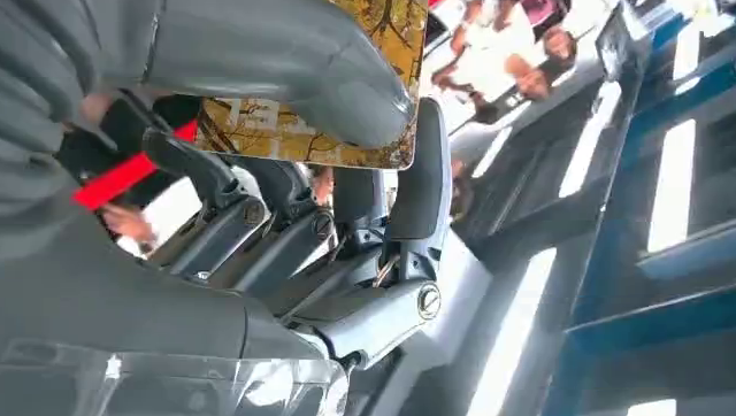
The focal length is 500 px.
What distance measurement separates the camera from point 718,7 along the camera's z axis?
1862 mm

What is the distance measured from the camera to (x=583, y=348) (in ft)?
8.744

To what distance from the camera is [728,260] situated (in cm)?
237.8

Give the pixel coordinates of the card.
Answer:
(386, 6)

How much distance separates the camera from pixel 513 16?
3.235m

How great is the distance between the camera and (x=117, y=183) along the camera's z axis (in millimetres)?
992
